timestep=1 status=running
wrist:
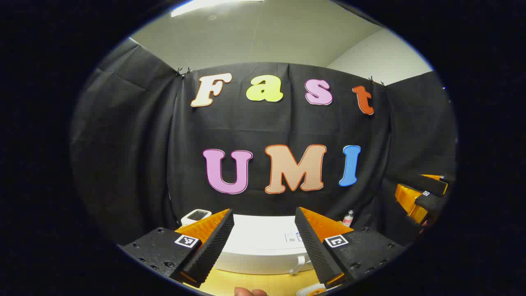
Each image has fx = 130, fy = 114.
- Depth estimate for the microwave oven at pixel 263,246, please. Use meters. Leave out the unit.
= 0.303
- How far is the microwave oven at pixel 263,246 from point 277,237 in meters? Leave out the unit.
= 0.073
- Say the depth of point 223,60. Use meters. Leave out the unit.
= 0.903
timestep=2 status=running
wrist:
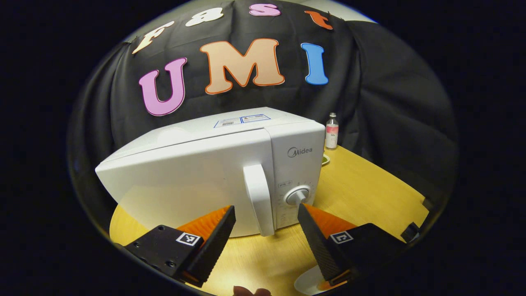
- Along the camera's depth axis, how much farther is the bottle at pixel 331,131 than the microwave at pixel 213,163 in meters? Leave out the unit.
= 0.385
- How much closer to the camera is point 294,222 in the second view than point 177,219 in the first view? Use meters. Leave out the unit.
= 0.460
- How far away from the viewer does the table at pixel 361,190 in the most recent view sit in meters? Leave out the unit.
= 0.303
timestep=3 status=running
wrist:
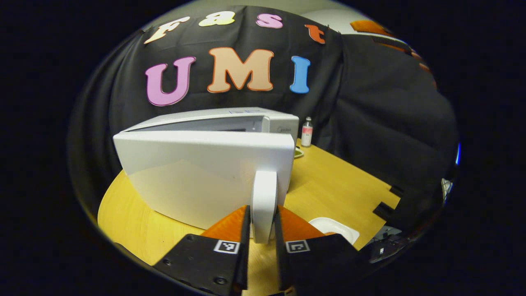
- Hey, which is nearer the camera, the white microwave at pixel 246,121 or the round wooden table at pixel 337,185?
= white microwave
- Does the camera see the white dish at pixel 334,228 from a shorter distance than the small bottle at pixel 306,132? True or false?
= True
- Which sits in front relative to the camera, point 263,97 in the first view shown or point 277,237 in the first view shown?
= point 277,237 in the first view shown
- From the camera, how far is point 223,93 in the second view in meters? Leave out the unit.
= 0.476
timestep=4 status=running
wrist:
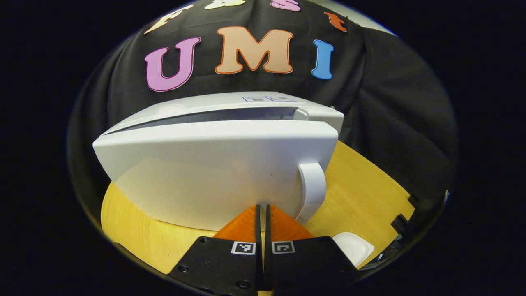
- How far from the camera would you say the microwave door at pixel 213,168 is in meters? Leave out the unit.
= 0.109
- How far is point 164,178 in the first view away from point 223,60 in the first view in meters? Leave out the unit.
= 1.219
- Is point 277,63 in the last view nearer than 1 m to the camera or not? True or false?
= True
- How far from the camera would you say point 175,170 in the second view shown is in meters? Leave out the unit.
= 0.123
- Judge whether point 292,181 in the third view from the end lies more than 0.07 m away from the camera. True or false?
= True
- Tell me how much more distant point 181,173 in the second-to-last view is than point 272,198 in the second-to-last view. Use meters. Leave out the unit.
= 0.028
